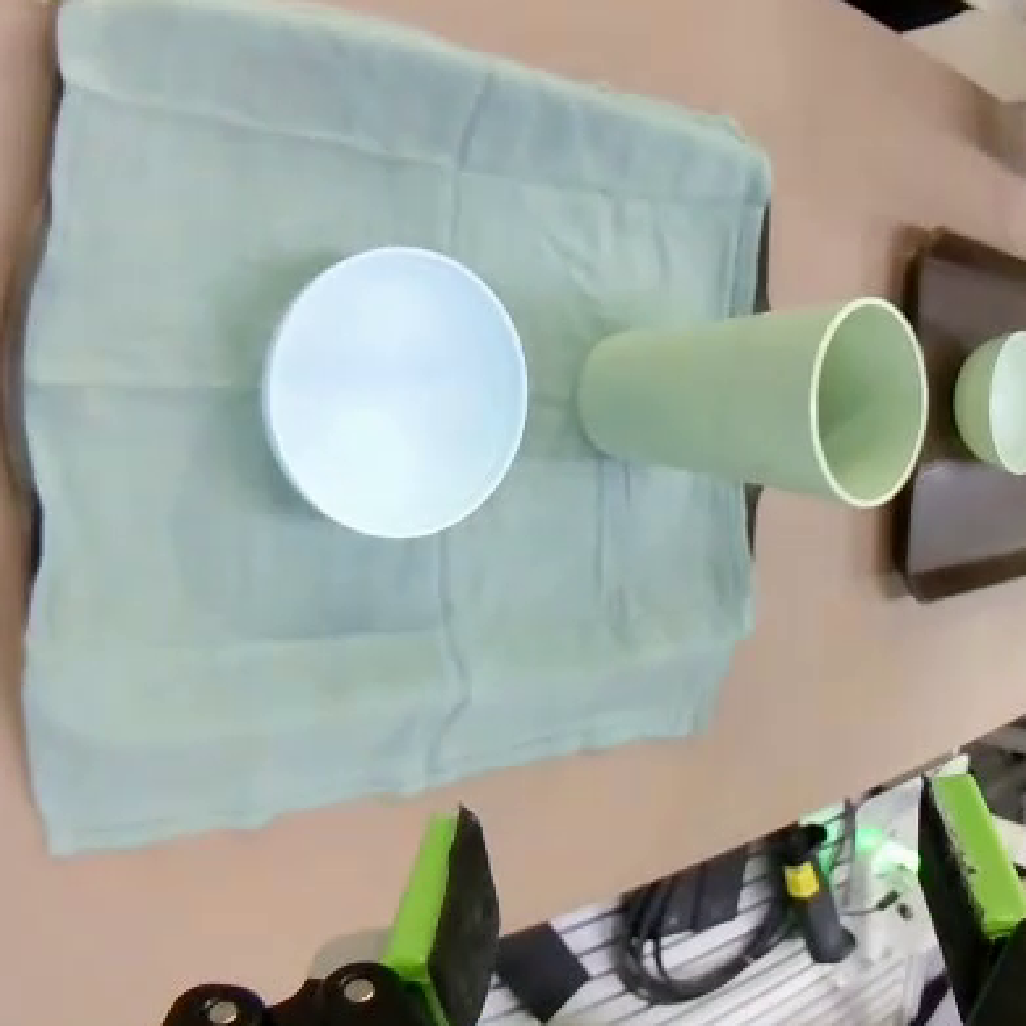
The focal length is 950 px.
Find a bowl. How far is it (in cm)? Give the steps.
Position in the image: (397, 373)
Endpoints: (394, 247), (394, 536)
Span in the image = 536 - 247 = 289 px
Real span ~ 11.8 cm
Depth = focal length * real span / span in the image = 950 * 11.8 / 289 = 38.8 cm
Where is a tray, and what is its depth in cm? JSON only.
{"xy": [974, 523], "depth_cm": 80.5}
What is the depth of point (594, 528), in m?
0.50
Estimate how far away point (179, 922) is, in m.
0.38
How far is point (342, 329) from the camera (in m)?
0.37
